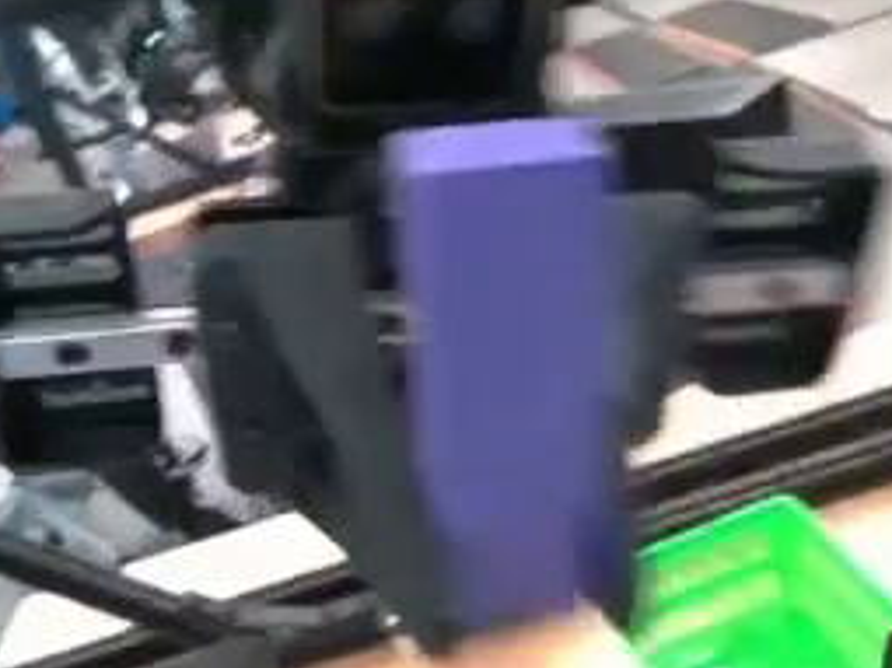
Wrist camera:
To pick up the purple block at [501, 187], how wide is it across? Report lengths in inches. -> 1.1 inches wide.
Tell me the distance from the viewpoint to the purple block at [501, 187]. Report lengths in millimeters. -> Approximately 143 millimeters.
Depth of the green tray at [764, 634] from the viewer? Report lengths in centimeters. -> 56.0 centimeters or so.
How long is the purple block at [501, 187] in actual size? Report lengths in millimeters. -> Estimated 72 millimeters.
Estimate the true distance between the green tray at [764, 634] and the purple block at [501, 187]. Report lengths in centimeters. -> 45.3 centimeters or so.
